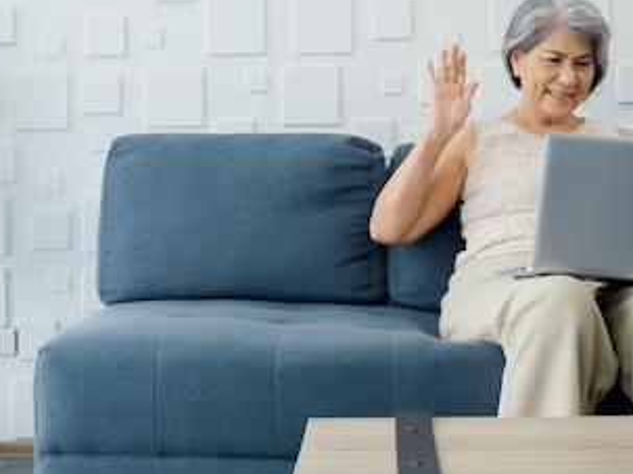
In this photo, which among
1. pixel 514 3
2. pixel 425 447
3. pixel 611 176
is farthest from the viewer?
pixel 514 3

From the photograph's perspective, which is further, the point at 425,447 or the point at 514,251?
the point at 514,251

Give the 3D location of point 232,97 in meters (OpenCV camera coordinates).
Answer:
(-0.22, -0.38, 3.09)

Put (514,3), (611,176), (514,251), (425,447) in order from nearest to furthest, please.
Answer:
(425,447), (611,176), (514,251), (514,3)

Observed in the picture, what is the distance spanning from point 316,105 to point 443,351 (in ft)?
3.68

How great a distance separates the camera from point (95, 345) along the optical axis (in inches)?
85.9

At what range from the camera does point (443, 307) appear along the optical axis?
2.39 metres

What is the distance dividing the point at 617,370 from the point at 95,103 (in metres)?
1.66

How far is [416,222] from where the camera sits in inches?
100

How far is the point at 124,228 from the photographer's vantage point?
2.74m

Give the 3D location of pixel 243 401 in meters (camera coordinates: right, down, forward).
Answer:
(-0.13, 0.30, 2.14)

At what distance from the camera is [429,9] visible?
3053 mm

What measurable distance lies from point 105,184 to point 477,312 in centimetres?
108

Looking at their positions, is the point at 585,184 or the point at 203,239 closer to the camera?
the point at 585,184

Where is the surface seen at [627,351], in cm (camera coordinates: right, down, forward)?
(55, 20, 202)

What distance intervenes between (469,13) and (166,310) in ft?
3.91

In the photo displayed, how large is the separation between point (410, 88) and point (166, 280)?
2.84 feet

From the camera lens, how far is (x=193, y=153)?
2.79 m

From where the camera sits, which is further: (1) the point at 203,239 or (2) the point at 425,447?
(1) the point at 203,239

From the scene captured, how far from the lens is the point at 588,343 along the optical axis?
1947 mm

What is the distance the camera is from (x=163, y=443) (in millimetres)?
2154

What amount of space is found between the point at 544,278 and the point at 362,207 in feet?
2.61

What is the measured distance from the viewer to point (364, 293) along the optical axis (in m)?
2.72
